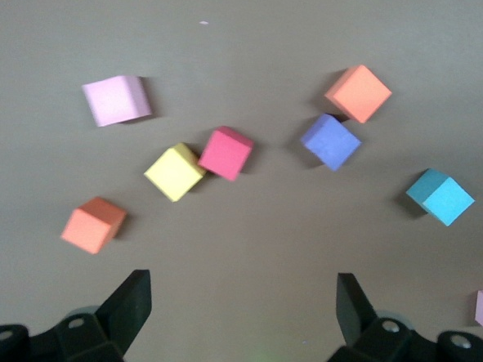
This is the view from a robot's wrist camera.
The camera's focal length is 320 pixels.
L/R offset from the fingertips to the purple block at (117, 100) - 205 millimeters left
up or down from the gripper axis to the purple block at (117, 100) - Up
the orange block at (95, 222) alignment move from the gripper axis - 260 millimeters left, 53 millimeters down
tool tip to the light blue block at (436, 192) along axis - 331 millimeters
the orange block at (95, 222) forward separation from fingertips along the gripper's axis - 335 millimeters
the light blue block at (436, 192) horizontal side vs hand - Right
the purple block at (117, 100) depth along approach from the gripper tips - 310 millimeters
